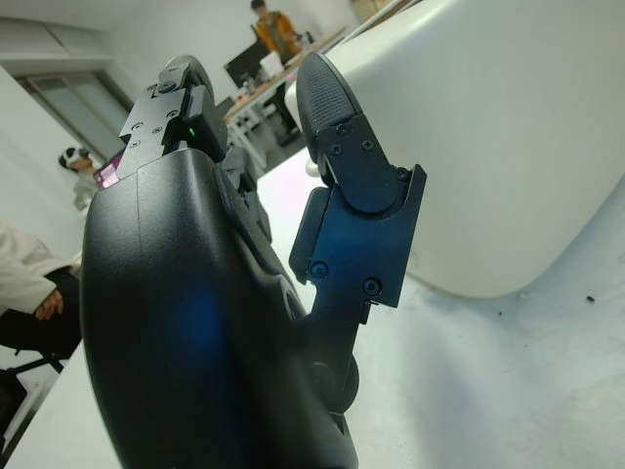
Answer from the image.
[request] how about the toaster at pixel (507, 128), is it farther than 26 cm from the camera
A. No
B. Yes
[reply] A. No
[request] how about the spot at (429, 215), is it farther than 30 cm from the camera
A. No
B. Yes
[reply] A. No
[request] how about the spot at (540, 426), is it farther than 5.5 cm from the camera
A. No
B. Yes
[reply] B. Yes
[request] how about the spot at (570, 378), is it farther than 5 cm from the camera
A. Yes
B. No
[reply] A. Yes
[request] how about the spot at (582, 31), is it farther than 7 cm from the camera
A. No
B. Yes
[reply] B. Yes
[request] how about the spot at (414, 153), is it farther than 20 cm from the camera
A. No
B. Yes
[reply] A. No
